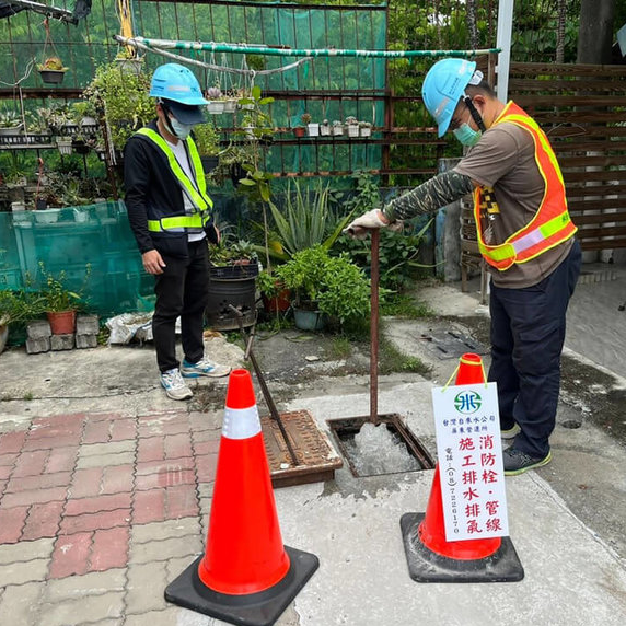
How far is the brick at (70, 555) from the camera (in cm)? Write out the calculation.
Edge pixels: (70, 534), (70, 575)
Actual span ≈ 17.1 cm
Span in pixels = 575 - 534 = 41 px
Focal length ≈ 650 px
Distance = focal length × actual span / span in pixels = 650 × 17.1 / 41 = 271.1 cm
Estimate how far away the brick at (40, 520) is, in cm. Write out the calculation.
Edge pixels: (26, 521), (60, 520)
Actual span ≈ 15.6 cm
Span in pixels = √((60 - 26)² + (521 - 520)²) = 34 px
Distance = focal length × actual span / span in pixels = 650 × 15.6 / 34 = 298.2 cm
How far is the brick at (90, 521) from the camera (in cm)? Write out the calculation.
Edge pixels: (60, 526), (131, 516)
Actual span ≈ 32.5 cm
Span in pixels = √((131 - 60)² + (526 - 516)²) = 72 px
Distance = focal length × actual span / span in pixels = 650 × 32.5 / 72 = 293.4 cm
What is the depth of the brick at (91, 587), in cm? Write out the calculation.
Edge pixels: (46, 588), (126, 584)
Actual span ≈ 31.3 cm
Span in pixels = √((126 - 46)² + (588 - 584)²) = 80 px
Distance = focal length × actual span / span in pixels = 650 × 31.3 / 80 = 254.3 cm
